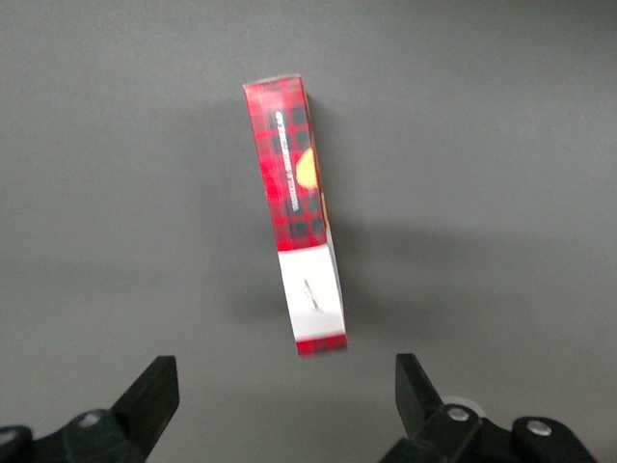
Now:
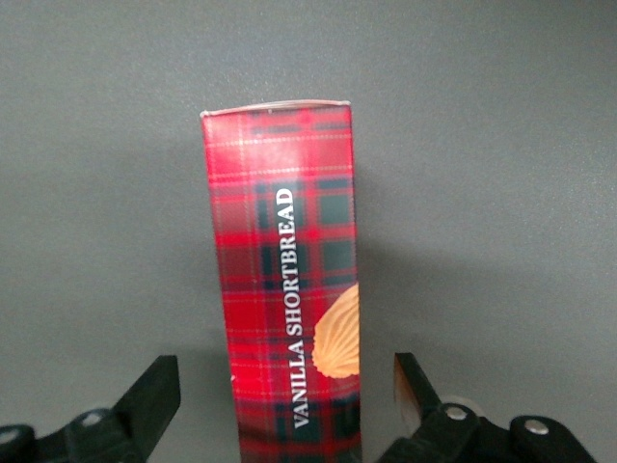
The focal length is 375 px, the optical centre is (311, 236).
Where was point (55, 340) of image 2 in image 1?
[163, 224]
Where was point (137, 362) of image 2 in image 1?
[209, 232]
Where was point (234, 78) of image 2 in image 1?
[246, 62]
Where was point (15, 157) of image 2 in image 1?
[130, 121]
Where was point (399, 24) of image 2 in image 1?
[336, 19]
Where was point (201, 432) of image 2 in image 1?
[249, 269]
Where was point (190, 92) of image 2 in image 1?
[222, 72]
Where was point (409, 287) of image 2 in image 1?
[358, 173]
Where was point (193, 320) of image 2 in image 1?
[238, 205]
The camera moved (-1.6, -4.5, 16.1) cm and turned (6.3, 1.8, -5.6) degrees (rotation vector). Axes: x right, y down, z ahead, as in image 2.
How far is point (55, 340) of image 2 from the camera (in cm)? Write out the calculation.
In image 1: (163, 224)
Lens distortion: small
Without the rotation = (163, 224) rotated by (-6.3, -1.8, 5.6) degrees = (149, 250)
Disparity in x = 149 - 55 = 94 px
Pixels from centre = 149 - 311 = -162 px
Depth = (focal length · move right - pixels from centre · move ahead) / disparity = (375 · (-1.6) - (-162) · 16.1) / 94 = (-600 - (-2608.2)) / 94 = 2008.2 / 94 = 21.4 cm
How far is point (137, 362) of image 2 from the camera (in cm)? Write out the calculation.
In image 1: (209, 232)
Lens distortion: small
Without the rotation = (209, 232) rotated by (-6.3, -1.8, 5.6) degrees = (195, 263)
Disparity in y = 263 - 362 = -99 px
Pixels from centre = 263 - 236 = 27 px
Depth = (focal length · move down - pixels from centre · move ahead) / disparity = (375 · (-4.5) - 27 · 16.1) / (-99) = (-1687.5 - 434.7) / (-99) = -2122.2 / (-99) = 21.4 cm
